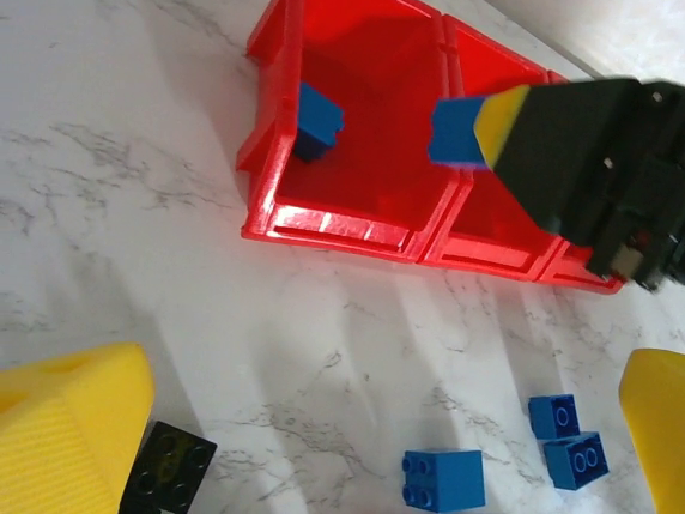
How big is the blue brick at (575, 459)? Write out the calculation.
Physical size ≈ 3.5 cm
Edge pixels: (570, 438), (582, 485)
Size in pixels = sqrt((582 - 570)^2 + (485 - 438)^2) = 49 px
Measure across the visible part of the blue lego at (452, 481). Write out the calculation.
Physical size ≈ 4.7 cm
Edge pixels: (406, 481), (483, 481)
Size in pixels = 483 - 406 = 77 px
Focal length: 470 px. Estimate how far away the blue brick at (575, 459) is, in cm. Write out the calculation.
Depth = focal length * physical size / size in pixels = 470 * 3.5 / 49 = 33.6 cm
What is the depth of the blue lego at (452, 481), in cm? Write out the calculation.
Depth = focal length * physical size / size in pixels = 470 * 4.7 / 77 = 28.7 cm
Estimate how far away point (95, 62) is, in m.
0.269
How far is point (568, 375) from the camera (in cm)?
41.6
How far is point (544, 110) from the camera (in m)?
0.175
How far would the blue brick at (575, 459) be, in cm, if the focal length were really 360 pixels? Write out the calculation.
Depth = focal length * physical size / size in pixels = 360 * 3.5 / 49 = 25.7 cm
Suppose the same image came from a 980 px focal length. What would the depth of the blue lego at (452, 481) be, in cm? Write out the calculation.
Depth = focal length * physical size / size in pixels = 980 * 4.7 / 77 = 59.8 cm
